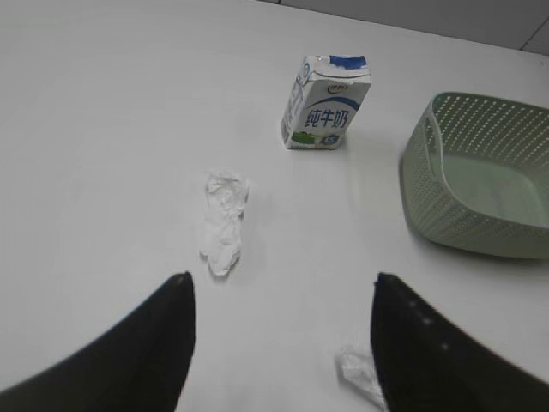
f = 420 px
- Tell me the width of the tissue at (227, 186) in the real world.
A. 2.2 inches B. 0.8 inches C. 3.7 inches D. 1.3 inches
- D
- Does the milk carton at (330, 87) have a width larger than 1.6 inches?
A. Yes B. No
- A
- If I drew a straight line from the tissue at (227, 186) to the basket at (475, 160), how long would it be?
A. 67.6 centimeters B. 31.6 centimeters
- B
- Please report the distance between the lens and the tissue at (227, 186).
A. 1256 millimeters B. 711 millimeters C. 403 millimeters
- C
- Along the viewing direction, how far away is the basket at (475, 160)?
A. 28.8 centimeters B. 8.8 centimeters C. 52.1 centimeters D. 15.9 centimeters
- C
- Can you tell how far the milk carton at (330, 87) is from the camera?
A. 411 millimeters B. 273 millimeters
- A
